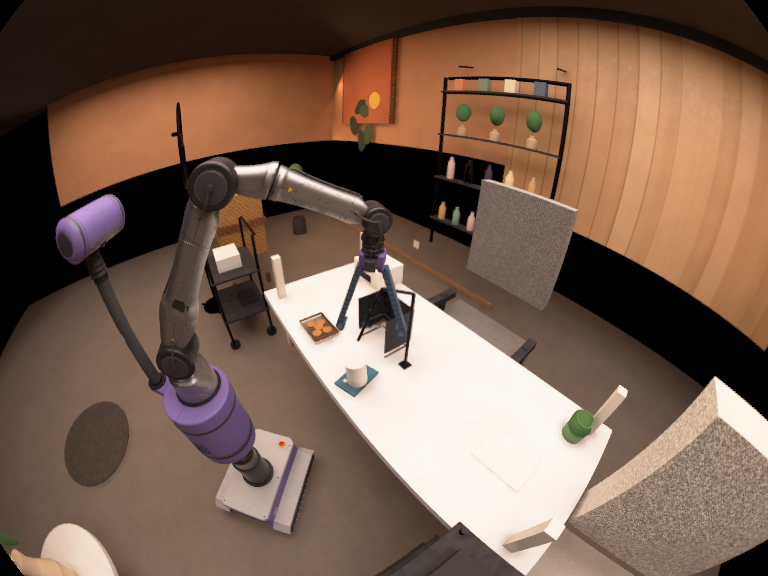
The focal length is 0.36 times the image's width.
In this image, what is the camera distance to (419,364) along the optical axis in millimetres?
1313

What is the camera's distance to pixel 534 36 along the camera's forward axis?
4.807 feet

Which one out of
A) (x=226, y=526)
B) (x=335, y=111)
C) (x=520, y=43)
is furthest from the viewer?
(x=335, y=111)

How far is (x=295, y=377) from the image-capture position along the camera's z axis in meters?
2.157

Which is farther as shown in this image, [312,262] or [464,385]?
[312,262]

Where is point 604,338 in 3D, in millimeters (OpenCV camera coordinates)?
(2685, 615, 2603)

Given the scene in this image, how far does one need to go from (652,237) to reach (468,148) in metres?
1.986

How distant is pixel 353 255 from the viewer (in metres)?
4.080

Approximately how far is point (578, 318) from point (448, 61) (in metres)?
3.439

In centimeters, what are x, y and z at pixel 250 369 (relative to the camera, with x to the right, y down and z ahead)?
(-117.0, 71.4, 217.4)

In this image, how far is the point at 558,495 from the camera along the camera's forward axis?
2.298 ft

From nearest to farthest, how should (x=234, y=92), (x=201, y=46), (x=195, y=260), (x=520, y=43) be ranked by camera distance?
1. (x=195, y=260)
2. (x=520, y=43)
3. (x=201, y=46)
4. (x=234, y=92)

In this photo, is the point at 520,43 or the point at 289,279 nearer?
the point at 520,43

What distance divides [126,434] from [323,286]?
2.142 m

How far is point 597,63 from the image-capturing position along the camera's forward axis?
1196 mm

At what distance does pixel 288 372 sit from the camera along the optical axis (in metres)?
2.194

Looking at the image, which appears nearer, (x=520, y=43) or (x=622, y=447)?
(x=622, y=447)

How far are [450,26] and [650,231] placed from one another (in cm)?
283.0

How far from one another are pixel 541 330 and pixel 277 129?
15.957 ft

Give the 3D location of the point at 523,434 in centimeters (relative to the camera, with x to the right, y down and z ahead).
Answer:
(59.0, 62.0, 96.1)

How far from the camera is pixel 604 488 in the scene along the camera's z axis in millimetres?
567

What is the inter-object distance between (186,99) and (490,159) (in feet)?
14.055

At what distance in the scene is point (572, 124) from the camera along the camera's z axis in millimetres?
1634
